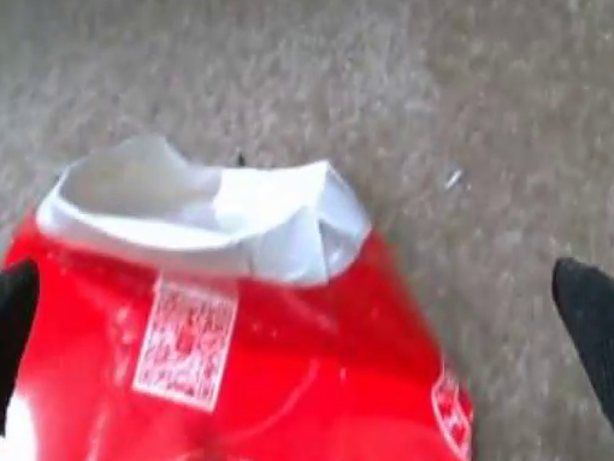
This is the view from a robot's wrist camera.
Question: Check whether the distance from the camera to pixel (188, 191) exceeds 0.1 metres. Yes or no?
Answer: Yes.

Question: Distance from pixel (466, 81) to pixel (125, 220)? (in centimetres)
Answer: 14.1 centimetres.

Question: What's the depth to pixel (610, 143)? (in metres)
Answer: 0.221 metres.

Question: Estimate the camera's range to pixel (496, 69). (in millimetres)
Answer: 236 millimetres.

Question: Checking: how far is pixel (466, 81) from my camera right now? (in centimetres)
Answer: 23.5 centimetres.

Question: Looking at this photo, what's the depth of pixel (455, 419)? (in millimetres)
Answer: 168 millimetres.

